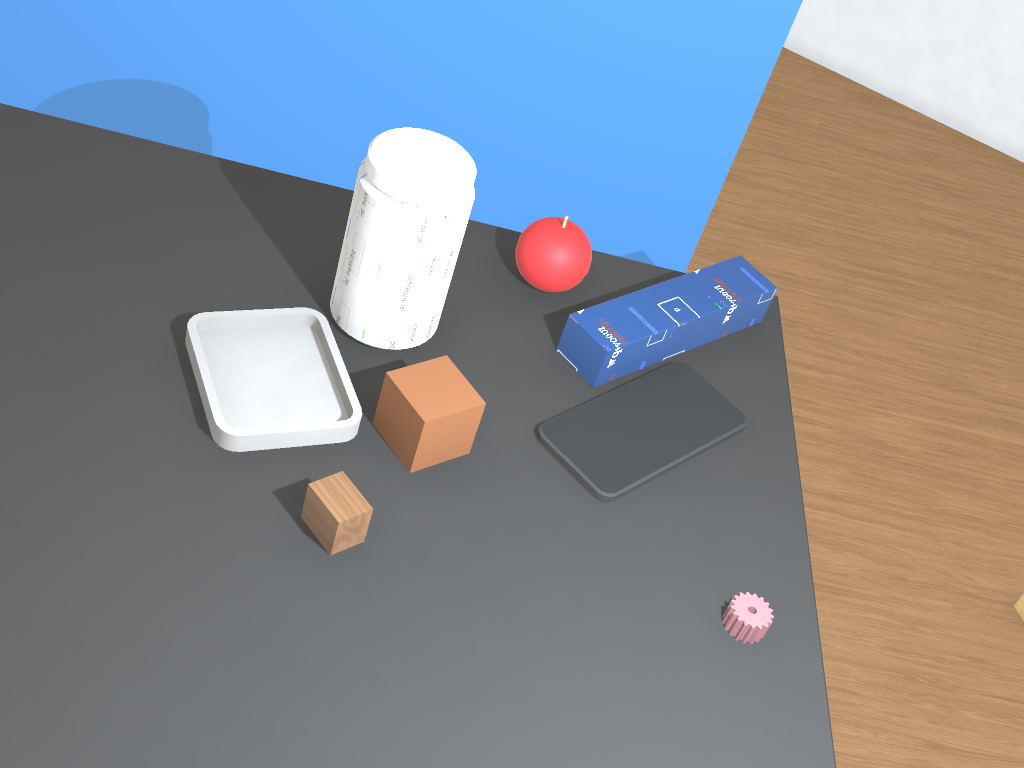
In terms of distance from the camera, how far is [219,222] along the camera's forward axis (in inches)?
41.82

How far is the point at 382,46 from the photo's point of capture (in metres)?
1.424

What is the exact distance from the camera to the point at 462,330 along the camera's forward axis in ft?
3.422

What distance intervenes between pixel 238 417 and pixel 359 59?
0.629 metres

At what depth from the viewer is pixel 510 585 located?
0.877 m

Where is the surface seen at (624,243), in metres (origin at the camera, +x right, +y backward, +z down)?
(0.127, -1.569, -0.158)

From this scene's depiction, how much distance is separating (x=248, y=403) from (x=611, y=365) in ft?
0.882

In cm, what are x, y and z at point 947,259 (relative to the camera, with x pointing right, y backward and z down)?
(95.4, -305.2, -27.3)

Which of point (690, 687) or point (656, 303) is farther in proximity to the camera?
point (656, 303)

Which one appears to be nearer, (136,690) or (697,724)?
(136,690)

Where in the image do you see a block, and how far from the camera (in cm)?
(336, 512), 84.3 cm

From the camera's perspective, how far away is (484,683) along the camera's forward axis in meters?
0.819

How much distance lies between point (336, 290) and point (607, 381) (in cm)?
21.2

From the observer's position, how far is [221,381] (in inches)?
36.91

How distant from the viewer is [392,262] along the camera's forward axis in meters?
0.945

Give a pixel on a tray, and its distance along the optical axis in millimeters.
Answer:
(271,379), 951 millimeters

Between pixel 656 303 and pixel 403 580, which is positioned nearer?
pixel 403 580

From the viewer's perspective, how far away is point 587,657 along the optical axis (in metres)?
0.852

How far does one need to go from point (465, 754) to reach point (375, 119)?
0.863 meters
